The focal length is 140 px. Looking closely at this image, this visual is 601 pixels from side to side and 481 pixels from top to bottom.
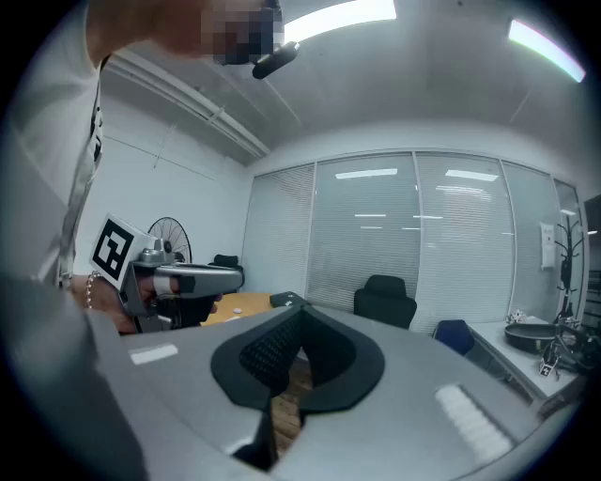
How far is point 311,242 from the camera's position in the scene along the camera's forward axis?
1.52 meters

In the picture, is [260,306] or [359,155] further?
[359,155]

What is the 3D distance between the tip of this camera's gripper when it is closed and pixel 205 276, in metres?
0.11

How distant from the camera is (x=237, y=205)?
209.1 centimetres

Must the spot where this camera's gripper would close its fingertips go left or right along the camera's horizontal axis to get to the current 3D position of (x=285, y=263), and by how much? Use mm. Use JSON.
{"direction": "left", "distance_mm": 176}

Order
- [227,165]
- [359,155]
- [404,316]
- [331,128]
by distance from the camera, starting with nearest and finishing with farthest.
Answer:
[404,316]
[359,155]
[331,128]
[227,165]

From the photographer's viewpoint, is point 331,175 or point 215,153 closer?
point 331,175

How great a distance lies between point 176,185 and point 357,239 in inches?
86.53

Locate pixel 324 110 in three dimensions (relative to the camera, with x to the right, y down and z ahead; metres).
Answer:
(0.330, -1.840, 1.621)

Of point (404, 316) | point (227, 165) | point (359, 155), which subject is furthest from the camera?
point (227, 165)

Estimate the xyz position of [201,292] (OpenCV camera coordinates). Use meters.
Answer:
(-0.115, 0.063, 0.136)

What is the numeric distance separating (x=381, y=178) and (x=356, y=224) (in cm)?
55.0

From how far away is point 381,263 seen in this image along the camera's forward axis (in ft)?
3.86

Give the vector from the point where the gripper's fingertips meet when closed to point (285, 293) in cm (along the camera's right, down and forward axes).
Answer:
(-15.1, 47.8, 118.2)

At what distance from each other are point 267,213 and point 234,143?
4.607 ft

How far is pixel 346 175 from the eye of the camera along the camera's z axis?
142.0 centimetres

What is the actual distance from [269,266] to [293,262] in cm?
35.0

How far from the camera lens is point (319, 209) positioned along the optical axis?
152.3cm

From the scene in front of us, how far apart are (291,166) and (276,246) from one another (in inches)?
41.64

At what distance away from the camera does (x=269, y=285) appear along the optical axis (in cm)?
170.6

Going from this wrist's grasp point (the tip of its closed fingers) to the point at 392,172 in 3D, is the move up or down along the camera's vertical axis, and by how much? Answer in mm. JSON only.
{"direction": "up", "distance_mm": 707}

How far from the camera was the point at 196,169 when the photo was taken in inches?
60.82

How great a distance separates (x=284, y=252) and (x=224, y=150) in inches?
71.99

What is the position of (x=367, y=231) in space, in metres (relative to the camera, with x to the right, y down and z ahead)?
(0.627, -0.059, 1.271)

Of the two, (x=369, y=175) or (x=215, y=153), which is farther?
(x=215, y=153)

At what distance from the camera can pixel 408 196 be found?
111.4 cm

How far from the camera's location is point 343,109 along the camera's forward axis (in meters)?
1.48
